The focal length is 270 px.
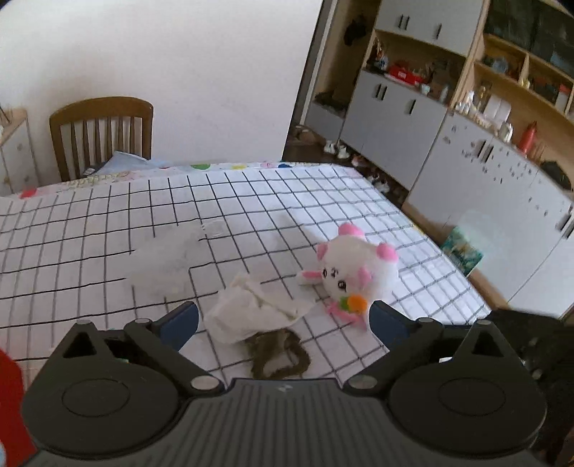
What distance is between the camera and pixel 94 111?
2.375ft

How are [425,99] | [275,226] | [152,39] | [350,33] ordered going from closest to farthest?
1. [275,226]
2. [152,39]
3. [425,99]
4. [350,33]

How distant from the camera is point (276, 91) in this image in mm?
1176

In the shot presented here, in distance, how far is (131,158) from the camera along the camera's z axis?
2.839 feet

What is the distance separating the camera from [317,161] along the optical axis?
2.507 metres

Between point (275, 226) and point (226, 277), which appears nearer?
point (226, 277)

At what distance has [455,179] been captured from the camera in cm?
169.7

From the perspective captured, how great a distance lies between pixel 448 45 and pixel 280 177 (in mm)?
2028

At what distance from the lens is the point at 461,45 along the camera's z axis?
1275 mm

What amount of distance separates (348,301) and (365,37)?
10.094ft

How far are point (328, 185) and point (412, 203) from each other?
1813mm

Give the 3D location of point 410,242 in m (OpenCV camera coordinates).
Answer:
(0.251, 0.006, 0.498)

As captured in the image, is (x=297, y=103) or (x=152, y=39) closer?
(x=152, y=39)

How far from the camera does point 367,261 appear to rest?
0.986 ft

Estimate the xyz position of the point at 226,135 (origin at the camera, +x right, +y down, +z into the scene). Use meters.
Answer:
(-0.284, -0.501, 1.212)

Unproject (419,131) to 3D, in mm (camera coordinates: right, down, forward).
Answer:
(1093, -869, 1851)

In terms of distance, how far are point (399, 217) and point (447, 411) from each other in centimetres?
57.1

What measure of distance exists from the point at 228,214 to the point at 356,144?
2.370 metres

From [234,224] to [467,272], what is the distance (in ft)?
6.201

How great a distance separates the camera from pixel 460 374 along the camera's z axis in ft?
0.169

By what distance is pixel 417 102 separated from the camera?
70.24 inches

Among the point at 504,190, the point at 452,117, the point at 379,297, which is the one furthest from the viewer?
the point at 452,117
